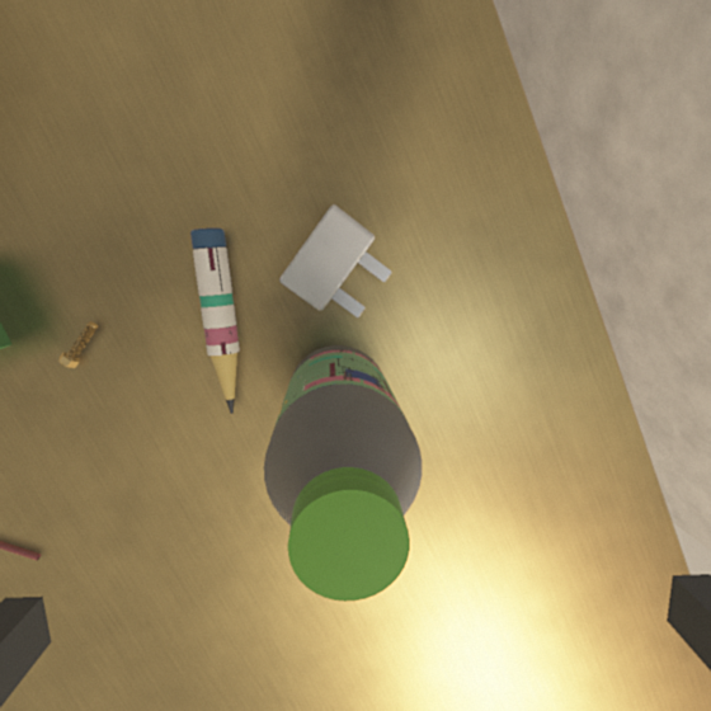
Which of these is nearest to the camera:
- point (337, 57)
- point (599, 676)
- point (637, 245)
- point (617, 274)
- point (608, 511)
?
point (337, 57)

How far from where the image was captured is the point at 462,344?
0.830ft

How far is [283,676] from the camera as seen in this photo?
285mm

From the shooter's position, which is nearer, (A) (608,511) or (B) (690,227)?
(A) (608,511)

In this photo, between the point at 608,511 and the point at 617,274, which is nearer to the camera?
the point at 608,511

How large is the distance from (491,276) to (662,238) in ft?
1.45

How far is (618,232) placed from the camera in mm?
636

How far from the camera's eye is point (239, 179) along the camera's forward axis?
0.23 meters

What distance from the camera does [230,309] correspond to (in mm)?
231

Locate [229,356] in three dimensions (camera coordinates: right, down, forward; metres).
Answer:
(-0.063, 0.000, 0.234)

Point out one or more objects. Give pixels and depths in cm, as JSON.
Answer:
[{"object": "plug", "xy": [332, 262], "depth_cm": 22.2}, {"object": "bolt", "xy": [78, 347], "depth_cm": 23.6}, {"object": "marker", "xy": [217, 306], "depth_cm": 22.7}, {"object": "bottle", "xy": [342, 460], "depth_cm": 13.0}]

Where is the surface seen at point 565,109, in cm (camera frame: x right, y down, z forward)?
(28.3, -33.1, 63.0)

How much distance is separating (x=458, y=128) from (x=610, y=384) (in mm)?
160

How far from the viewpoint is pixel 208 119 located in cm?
22.6

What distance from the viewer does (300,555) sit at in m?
0.11

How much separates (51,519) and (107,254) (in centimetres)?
15.0

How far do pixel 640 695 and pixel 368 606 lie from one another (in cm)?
19.1

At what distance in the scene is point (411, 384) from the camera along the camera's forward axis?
25.5cm
